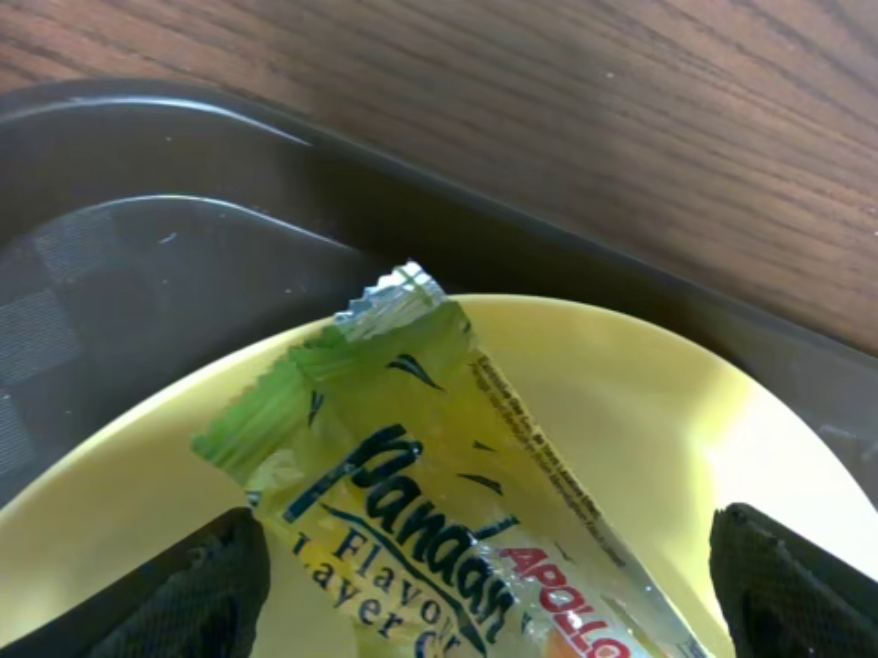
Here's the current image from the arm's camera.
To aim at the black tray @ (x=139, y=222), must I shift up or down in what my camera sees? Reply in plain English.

In the gripper's camera frame, the direction toward the black tray is up.

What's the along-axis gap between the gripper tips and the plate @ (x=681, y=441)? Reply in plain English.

Ignoring sideways offset, the plate is ahead of the fingertips along the gripper's axis by 0.026 meters.

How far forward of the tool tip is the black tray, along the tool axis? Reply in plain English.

Only counting the approach direction, the black tray is forward of the fingertip plane by 0.031 meters.

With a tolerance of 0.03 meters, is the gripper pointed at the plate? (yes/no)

No.

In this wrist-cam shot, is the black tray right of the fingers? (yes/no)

No.

